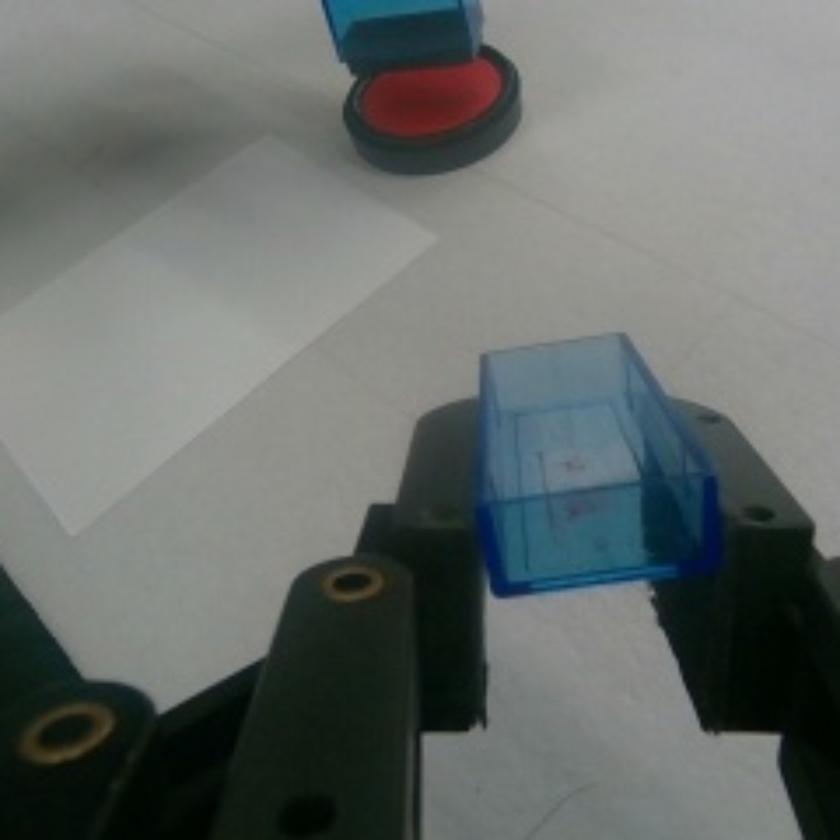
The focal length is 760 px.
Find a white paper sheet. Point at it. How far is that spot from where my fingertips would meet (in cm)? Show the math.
Where the fingertips would meet: at (559, 463), depth ≈ 11.2 cm
White paper sheet: at (131, 351), depth ≈ 25.5 cm
Forward = object depth − fingertip depth = 25.5 − 11.2 = 14.3 cm
Right of the fingertips ≈ -13.2 cm
Down from the fingertips ≈ -2.9 cm
Total distance = √(forward² + right² + down²) = √(14.3² + (-13.2)² + (-2.9)²) = 19.7 cm
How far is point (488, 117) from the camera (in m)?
0.276
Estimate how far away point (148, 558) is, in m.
0.210
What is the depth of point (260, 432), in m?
0.228
